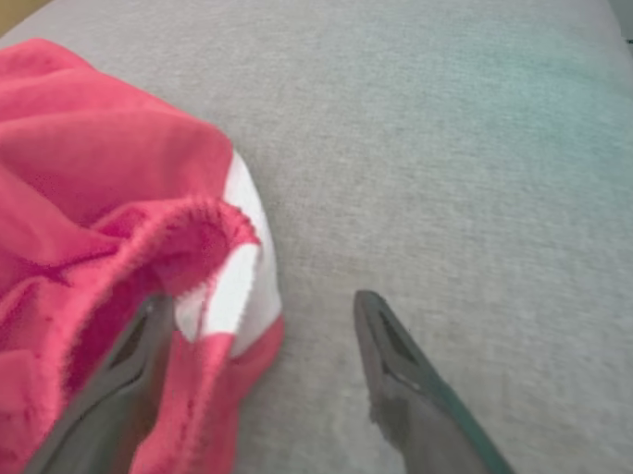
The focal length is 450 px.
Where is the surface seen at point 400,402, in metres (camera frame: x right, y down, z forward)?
(0.015, 0.029, 0.079)

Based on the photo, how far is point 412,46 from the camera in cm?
23.5

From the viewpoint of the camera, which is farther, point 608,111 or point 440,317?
point 608,111

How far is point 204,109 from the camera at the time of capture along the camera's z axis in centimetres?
21.9

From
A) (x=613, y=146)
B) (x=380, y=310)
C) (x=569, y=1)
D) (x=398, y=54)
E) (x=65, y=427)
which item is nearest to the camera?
(x=65, y=427)

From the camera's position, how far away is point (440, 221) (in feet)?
0.53

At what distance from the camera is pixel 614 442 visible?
11.3cm

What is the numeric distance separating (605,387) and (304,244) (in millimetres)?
94

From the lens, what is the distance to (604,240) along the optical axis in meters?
0.15

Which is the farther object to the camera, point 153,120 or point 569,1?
point 569,1

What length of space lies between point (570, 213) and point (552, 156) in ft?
0.09

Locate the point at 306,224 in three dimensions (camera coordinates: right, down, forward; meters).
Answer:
(-0.004, -0.004, 0.163)

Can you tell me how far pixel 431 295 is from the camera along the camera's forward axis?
142mm

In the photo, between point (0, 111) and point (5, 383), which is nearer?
point (5, 383)

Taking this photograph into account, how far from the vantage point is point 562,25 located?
238 millimetres

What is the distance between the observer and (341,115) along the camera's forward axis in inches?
8.01

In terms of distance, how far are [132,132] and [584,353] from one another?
0.462 feet

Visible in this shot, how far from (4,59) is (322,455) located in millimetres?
174

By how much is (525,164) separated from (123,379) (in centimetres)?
15.5

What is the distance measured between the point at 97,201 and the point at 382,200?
97mm

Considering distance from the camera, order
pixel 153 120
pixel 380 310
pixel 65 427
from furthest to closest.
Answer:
pixel 153 120
pixel 380 310
pixel 65 427

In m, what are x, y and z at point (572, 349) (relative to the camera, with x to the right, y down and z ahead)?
(0.070, 0.031, 0.130)

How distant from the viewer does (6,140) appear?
0.11 metres
